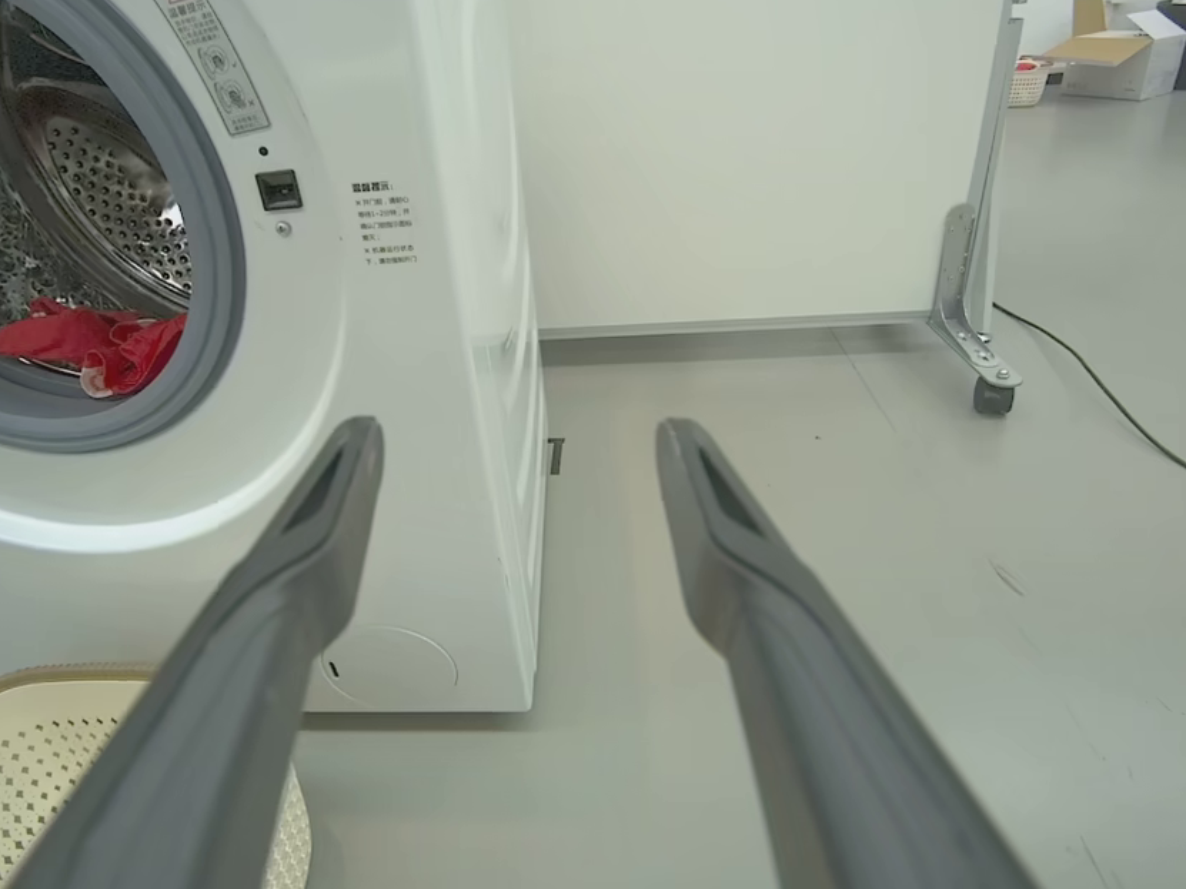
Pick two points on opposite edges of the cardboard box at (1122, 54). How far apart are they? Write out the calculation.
True span ≈ 34.8 cm
Edge pixels: (1066, 40), (1177, 68)
Apparent span = √((1177 - 1066)² + (68 - 40)²) = 114 px
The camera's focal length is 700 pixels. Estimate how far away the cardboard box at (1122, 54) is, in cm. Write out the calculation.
Depth = focal length · true span / apparent span = 700 · 34.8 / 114 = 213.7 cm
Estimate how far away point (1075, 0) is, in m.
2.357
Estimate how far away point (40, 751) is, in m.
0.547
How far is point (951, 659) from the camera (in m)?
0.620
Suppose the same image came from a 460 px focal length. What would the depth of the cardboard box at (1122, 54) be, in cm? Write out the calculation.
Depth = focal length · true span / apparent span = 460 · 34.8 / 114 = 140.4 cm
